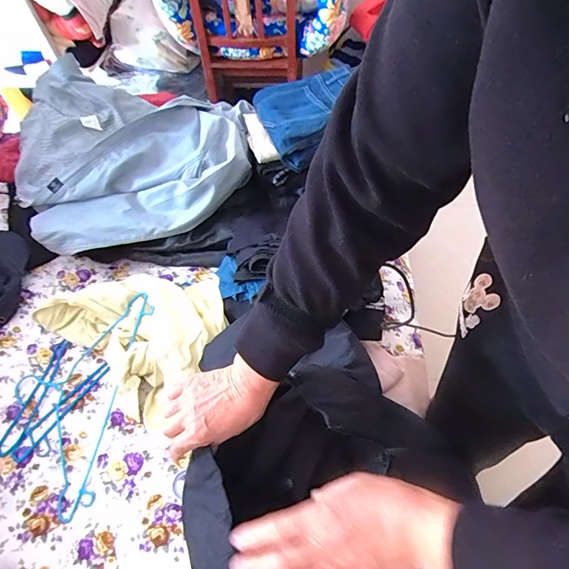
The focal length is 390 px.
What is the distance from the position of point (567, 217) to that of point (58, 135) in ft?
3.301

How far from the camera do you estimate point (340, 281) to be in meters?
0.371

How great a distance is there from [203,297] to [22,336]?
1.265 ft

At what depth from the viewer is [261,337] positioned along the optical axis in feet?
1.350

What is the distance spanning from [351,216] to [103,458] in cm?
62.7

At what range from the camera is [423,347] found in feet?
2.679

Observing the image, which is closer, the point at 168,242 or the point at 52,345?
the point at 52,345

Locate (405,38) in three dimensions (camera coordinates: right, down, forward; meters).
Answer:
(0.075, -0.153, 0.242)

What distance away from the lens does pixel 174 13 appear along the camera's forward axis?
1.385m

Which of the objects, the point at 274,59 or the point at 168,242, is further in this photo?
the point at 274,59

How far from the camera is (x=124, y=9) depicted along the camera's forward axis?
4.885ft

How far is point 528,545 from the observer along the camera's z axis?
0.822 ft

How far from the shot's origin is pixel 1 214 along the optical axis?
1.022 meters

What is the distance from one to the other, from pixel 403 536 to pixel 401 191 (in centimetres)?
27.1

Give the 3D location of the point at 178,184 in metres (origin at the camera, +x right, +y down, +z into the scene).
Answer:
(-0.246, -0.231, 0.903)

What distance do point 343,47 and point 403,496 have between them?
1977mm

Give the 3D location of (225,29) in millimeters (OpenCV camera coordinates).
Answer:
(-222, -958, 1461)

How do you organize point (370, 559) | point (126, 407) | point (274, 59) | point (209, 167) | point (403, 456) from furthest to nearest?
1. point (274, 59)
2. point (209, 167)
3. point (126, 407)
4. point (403, 456)
5. point (370, 559)

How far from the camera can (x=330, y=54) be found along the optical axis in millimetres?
1804

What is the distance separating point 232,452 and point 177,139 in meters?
0.761

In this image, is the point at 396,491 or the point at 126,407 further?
the point at 126,407

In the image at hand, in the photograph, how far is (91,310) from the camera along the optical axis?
0.796m

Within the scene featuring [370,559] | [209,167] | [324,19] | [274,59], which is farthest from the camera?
[274,59]
